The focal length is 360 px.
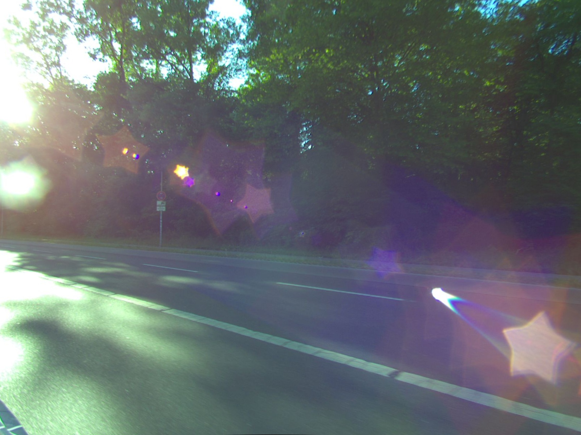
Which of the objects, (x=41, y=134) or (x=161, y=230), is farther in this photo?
(x=41, y=134)

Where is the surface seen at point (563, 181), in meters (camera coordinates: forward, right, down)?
(15.93, 11.56, -1.51)

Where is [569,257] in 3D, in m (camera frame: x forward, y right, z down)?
(12.35, 9.14, 1.28)

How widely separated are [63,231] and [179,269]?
33.8 meters

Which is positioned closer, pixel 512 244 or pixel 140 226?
pixel 512 244

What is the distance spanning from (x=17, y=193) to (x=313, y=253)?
5214 centimetres

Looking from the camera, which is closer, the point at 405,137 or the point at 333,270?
the point at 333,270

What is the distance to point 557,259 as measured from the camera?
12.3m

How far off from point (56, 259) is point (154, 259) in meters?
4.62

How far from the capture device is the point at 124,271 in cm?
1090

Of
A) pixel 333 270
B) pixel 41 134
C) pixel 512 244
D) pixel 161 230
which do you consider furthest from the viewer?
pixel 41 134

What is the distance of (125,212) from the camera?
31023 millimetres

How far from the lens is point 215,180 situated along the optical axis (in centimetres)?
3005

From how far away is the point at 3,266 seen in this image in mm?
12676

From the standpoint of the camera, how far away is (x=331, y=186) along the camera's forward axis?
22.3 metres

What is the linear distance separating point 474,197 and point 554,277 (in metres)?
12.4

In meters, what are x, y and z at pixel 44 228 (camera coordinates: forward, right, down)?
(40.29, -28.28, 1.19)

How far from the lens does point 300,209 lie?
21322 millimetres

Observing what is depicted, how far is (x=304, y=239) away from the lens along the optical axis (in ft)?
59.9

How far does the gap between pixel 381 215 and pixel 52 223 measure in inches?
1426

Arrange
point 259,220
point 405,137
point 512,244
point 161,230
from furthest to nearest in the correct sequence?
point 161,230
point 259,220
point 512,244
point 405,137

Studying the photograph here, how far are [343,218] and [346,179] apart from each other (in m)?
4.13

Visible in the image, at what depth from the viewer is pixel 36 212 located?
5054 cm
